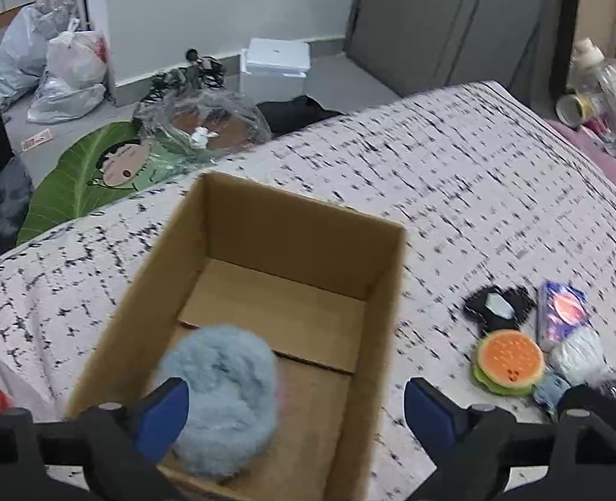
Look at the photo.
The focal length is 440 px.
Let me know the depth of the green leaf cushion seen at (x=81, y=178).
About 40.1 in
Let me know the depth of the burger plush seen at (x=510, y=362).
About 12.1 in
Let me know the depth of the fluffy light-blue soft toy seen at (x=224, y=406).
About 9.1 in
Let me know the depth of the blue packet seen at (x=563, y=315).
About 13.9 in
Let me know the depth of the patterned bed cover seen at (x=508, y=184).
About 19.1 in
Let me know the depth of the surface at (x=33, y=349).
About 11.7 in
